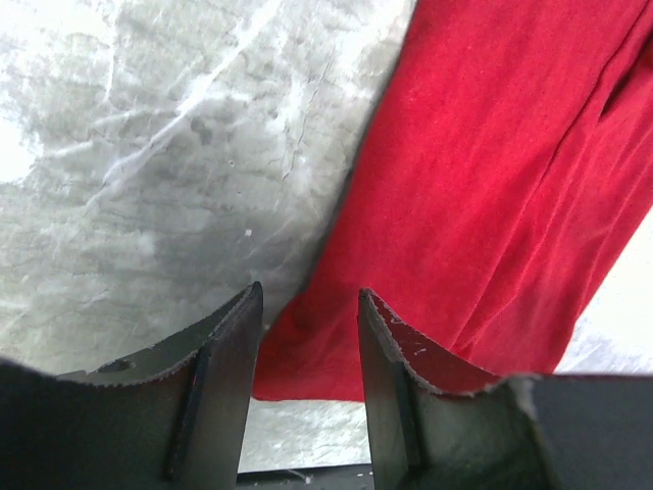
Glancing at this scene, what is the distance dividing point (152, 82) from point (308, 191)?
0.208 feet

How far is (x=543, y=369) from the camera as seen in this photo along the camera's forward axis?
0.292 meters

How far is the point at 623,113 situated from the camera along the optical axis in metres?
0.213

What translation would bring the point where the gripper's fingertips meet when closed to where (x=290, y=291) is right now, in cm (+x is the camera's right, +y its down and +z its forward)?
(-0.9, 0.1, 1.7)

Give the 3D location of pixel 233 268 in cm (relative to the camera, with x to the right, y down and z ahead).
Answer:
(-3.4, 0.8, 15.0)

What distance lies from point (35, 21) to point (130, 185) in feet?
0.149

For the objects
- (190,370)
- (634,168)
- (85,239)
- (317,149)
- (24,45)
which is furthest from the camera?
(634,168)

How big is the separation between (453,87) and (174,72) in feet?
0.348

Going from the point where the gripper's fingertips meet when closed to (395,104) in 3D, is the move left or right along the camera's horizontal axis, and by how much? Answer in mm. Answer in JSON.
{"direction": "right", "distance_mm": 32}

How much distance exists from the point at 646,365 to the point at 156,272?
1.750 ft

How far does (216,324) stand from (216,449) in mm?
29

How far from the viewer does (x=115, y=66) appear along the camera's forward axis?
108 mm

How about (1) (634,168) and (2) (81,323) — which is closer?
(2) (81,323)

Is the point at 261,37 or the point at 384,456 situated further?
the point at 261,37

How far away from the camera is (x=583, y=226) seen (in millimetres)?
249

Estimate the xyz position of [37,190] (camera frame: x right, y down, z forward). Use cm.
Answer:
(-8.1, -1.6, 11.1)

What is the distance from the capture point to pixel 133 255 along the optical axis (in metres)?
0.131

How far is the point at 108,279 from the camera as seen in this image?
13.0 centimetres

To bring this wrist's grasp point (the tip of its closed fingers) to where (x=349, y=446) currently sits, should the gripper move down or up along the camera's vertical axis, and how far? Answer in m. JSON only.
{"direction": "down", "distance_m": 0.098}

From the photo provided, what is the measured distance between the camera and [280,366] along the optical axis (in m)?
0.171

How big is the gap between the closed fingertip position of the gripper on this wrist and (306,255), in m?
0.020

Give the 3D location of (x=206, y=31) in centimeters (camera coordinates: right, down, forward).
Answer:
(-3.5, -6.3, 11.5)

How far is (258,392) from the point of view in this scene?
0.172 m

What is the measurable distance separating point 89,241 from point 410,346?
0.101m

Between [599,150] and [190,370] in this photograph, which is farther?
[599,150]

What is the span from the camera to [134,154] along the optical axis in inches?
4.68

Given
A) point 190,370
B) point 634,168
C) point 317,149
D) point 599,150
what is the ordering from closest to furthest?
point 190,370 < point 317,149 < point 599,150 < point 634,168
